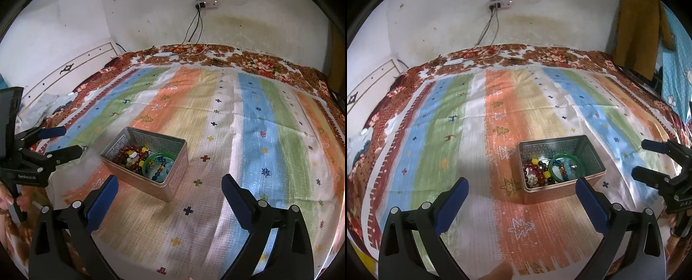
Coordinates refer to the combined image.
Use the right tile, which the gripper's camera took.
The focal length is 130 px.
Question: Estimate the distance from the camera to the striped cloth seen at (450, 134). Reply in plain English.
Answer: Looks like 12.7 inches.

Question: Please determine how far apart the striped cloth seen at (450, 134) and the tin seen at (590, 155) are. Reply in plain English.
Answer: Just about 13.5 inches.

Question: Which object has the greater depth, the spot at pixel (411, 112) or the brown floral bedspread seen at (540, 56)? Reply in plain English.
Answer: The brown floral bedspread seen at (540, 56), by depth.

